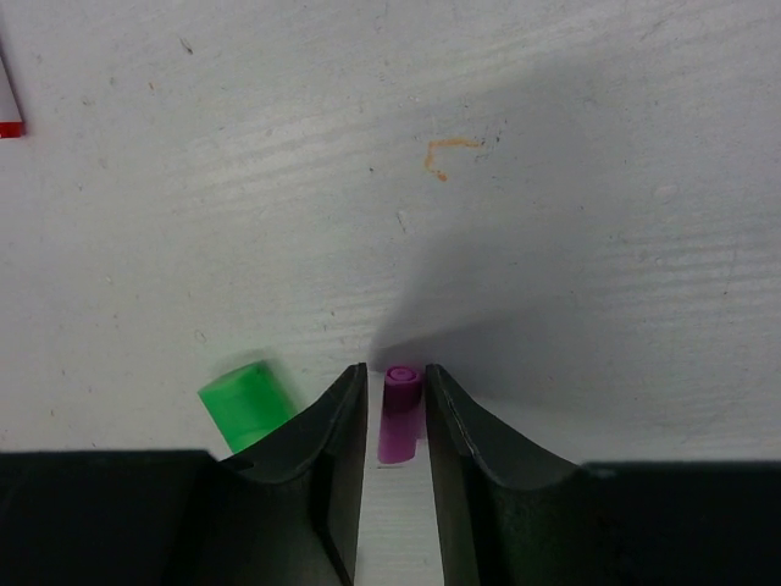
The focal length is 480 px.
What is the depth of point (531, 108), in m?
0.12
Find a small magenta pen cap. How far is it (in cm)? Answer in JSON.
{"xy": [403, 393], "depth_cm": 14.7}
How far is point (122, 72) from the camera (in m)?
0.14
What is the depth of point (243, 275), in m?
0.16
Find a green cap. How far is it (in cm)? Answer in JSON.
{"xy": [248, 403], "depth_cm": 16.4}
